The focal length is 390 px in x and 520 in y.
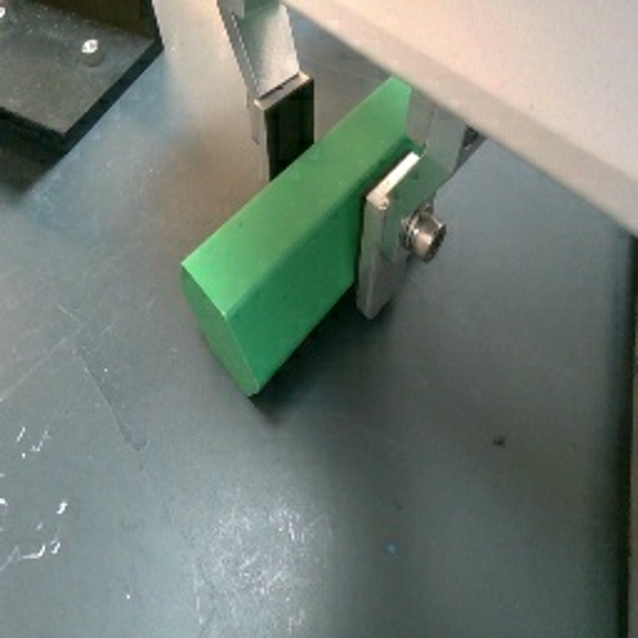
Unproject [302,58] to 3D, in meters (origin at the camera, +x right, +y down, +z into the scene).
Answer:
(-0.005, -0.112, 0.221)

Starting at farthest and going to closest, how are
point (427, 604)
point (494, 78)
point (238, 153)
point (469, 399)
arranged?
point (238, 153)
point (469, 399)
point (427, 604)
point (494, 78)

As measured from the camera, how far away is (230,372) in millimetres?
137

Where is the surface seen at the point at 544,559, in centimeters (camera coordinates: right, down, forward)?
(6.5, 5.1, 10.8)

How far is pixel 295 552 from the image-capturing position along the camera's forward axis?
0.112 meters

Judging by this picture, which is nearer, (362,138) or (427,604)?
(427,604)

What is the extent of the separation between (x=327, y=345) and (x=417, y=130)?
6.1 centimetres

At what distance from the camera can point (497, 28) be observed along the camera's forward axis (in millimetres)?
62

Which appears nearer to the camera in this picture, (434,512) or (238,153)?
(434,512)

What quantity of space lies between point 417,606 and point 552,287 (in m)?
0.102

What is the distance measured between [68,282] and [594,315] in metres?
0.204

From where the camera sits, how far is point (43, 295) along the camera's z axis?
6.10 inches

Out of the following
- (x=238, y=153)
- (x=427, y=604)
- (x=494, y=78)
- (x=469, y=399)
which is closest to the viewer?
(x=494, y=78)

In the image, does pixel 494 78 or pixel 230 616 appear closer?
pixel 494 78

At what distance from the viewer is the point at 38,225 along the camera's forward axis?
6.76 inches

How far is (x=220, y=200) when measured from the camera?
174mm

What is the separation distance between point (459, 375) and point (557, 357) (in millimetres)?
35

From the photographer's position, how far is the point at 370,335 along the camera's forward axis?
142 mm

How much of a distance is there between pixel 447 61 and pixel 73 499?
13.5 cm

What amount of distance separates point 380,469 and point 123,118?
18.5 centimetres

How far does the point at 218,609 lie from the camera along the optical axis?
106 millimetres

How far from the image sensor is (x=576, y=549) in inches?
4.29

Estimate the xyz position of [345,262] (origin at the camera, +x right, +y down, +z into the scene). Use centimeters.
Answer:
(1.2, -1.5, 14.0)
